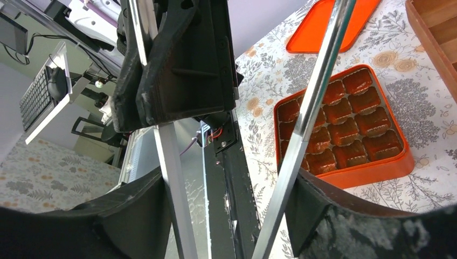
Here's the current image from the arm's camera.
Which border of the frame, right or left, lies nearest the orange box near column 394, row 165? Right.
To bring the tray near column 357, row 155 to the middle of the view, should the image content be dragged right or left? Left.
With the gripper at the image centre, which of its sides is more likely to bump the tray near column 357, row 155, left or right? Right.
